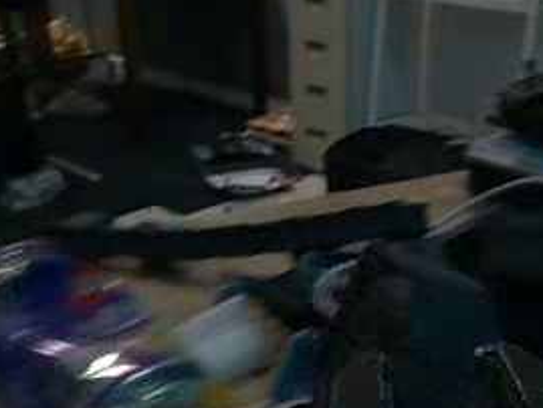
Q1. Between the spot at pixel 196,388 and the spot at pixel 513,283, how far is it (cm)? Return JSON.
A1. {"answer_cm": 12.8}

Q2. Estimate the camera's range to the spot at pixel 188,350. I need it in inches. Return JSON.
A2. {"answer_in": 13.7}

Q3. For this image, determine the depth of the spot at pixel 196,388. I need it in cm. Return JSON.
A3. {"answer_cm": 31.6}

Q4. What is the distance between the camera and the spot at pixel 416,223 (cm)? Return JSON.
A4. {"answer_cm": 44.1}

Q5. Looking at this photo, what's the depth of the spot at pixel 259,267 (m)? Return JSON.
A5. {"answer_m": 0.508}

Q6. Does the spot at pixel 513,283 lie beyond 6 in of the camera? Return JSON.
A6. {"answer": true}

